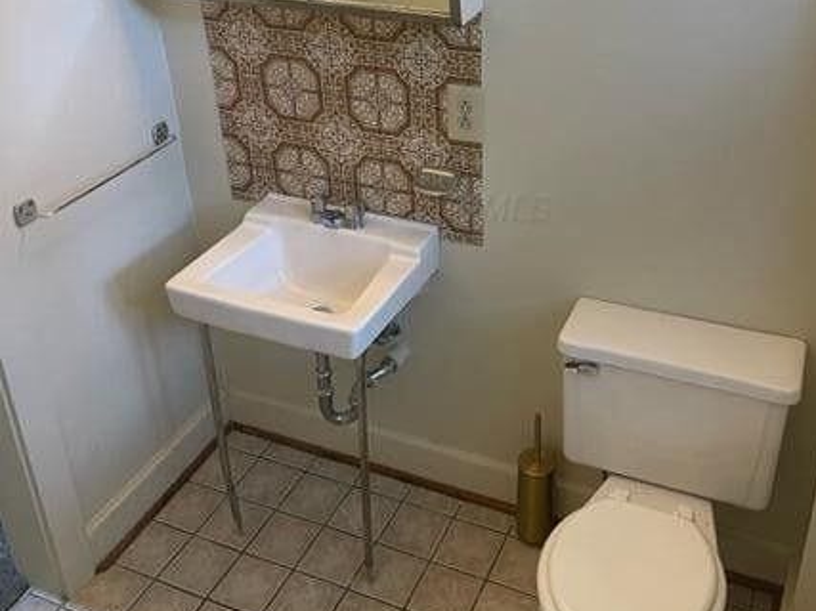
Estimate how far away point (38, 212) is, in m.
2.103
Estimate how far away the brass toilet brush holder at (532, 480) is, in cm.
233.4
